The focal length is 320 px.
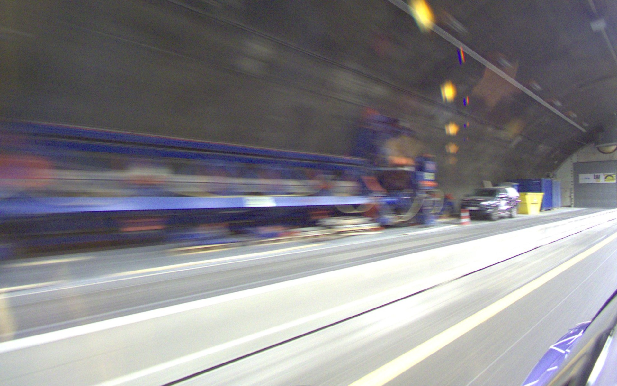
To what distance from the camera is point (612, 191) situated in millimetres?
33861

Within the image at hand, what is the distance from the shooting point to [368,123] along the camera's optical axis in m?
12.8

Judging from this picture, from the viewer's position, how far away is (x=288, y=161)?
33.3ft

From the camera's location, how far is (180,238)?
7753mm

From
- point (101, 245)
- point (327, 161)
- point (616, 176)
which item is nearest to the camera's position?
point (101, 245)

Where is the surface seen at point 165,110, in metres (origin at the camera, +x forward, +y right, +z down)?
(9.28, -4.05, -2.19)

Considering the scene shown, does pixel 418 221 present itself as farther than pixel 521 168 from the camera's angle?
No

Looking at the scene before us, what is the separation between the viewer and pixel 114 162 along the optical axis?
8.89 m

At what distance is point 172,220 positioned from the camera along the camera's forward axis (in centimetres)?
862

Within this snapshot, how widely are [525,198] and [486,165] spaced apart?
359 centimetres

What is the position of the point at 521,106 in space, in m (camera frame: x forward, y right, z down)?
(20.43, 13.87, -5.07)

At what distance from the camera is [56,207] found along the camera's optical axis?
5.98m

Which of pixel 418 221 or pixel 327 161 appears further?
pixel 418 221

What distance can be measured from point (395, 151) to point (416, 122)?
3591mm

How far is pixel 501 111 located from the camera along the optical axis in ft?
64.9

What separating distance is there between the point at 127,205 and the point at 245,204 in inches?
111

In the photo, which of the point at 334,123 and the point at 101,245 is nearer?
the point at 101,245

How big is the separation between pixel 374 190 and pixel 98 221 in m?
8.70

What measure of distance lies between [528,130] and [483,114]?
8.24 m

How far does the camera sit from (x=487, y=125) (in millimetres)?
20447

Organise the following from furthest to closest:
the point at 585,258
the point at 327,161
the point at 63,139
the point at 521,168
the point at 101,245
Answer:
the point at 521,168, the point at 327,161, the point at 101,245, the point at 585,258, the point at 63,139

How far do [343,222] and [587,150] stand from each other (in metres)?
38.9

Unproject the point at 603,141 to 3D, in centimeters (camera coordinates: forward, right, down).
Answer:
(2924, 2739, -422)
